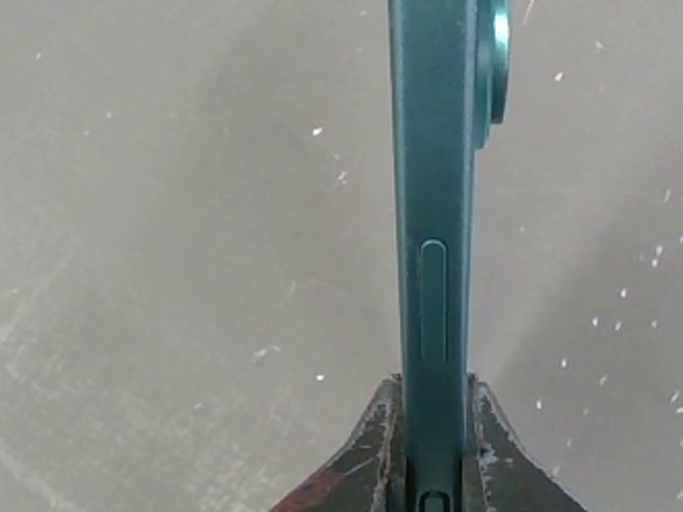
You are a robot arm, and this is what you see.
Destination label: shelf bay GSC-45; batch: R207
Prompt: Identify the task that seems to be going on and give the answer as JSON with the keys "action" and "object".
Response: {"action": "holding with a gripper", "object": "phone"}

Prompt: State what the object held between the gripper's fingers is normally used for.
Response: It is a phone, normally used for calling, messaging and taking photos.

Prompt: What's the depth to pixel column 131, row 116? (in centimetres) Digits only.
Response: 24.4

Prompt: Compared with pixel column 630, row 240, is the teal phone seen at column 432, row 157 farther from the camera? Yes or no?
Response: no

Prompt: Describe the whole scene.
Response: A teal phone is held edge-on between two dark, worn gripper fingers, with its side button facing the camera and its camera bump sticking out on the right. Behind it is a plain grey surface with scuffs and scattered small white specks.

Prompt: Farther one, pixel column 432, row 475 or pixel column 523, row 292?
Response: pixel column 523, row 292

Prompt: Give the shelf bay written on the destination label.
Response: The shelf bay is GSC-45.

Prompt: Estimate the real-world distance between pixel column 630, row 240 and the teal phone seen at column 432, row 157. (in centimetres) Digits only.
Response: 17.4

